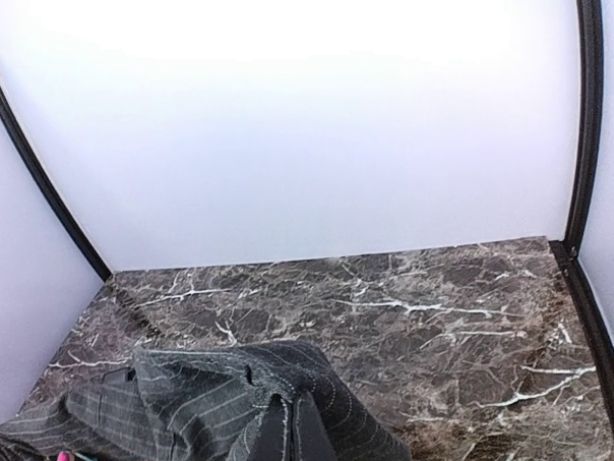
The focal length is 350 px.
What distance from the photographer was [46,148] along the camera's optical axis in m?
0.694

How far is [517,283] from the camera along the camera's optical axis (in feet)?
1.664

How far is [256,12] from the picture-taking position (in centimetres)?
44.6

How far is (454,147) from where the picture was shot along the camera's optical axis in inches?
20.25

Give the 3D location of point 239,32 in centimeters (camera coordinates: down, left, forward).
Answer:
(-30.5, 10.1, 46.9)

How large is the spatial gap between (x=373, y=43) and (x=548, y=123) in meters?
0.306

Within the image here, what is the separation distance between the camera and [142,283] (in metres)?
0.824

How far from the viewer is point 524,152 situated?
0.488 metres

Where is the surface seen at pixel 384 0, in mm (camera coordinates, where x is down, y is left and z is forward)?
(-316, -111, 402)

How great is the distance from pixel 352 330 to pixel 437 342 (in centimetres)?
14.0

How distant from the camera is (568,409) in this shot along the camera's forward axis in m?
0.320

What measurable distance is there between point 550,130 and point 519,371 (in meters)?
0.371

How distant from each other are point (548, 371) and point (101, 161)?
3.030 ft

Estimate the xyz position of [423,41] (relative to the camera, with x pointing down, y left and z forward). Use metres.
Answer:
(-0.267, -0.168, 0.427)

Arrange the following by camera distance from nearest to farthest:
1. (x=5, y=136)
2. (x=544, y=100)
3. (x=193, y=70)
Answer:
(x=544, y=100), (x=193, y=70), (x=5, y=136)

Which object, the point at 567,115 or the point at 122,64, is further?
the point at 122,64

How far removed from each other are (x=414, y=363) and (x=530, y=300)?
218 millimetres

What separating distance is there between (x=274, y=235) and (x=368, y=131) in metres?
0.291

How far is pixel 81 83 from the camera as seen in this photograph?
56.7cm

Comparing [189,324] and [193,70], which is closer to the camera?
[193,70]

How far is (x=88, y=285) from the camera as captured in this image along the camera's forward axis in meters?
0.862

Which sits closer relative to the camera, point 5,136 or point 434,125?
point 434,125

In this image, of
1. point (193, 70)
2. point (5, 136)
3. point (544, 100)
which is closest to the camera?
point (544, 100)
